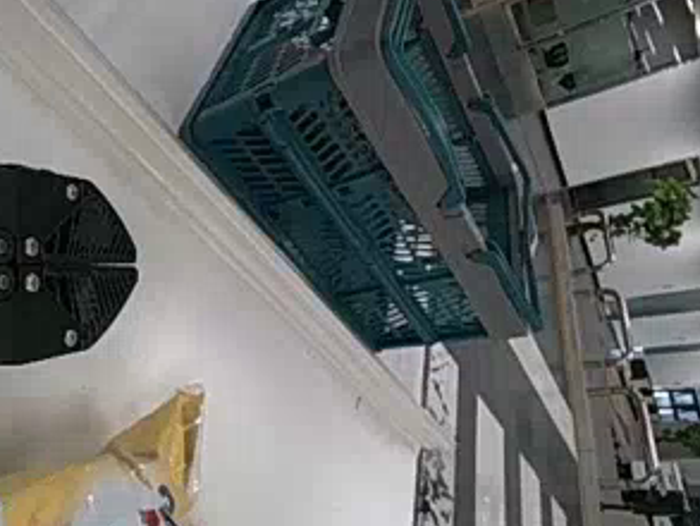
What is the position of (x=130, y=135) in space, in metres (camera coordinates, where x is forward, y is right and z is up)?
(0.284, -0.125, 0.073)

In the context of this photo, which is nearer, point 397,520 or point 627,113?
point 397,520

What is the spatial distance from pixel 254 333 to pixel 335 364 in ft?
0.342

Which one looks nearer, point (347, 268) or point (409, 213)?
point (409, 213)

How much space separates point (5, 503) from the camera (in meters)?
0.156

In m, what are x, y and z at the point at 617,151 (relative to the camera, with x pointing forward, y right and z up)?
(8.993, 4.380, 1.836)

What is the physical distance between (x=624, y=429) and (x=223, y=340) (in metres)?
10.235

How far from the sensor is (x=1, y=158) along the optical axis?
235 mm

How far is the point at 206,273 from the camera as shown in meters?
0.349

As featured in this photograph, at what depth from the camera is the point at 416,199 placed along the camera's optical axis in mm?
349

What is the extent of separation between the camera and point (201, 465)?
0.314 m

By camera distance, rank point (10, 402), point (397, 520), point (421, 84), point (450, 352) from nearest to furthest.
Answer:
1. point (10, 402)
2. point (421, 84)
3. point (397, 520)
4. point (450, 352)

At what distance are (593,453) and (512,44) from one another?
5.300 metres

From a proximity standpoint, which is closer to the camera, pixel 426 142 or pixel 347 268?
pixel 426 142

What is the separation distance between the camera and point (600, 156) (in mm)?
9112

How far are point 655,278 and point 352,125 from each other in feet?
40.532

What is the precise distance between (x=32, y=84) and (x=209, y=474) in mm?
248

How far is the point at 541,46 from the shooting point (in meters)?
7.400

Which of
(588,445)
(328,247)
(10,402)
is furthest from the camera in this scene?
(588,445)

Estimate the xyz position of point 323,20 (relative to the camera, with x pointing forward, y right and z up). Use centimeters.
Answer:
(35.8, -1.9, 16.9)

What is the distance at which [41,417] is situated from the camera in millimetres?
232

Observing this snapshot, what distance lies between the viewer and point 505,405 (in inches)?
151.22

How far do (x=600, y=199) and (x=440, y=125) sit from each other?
1043.5 centimetres
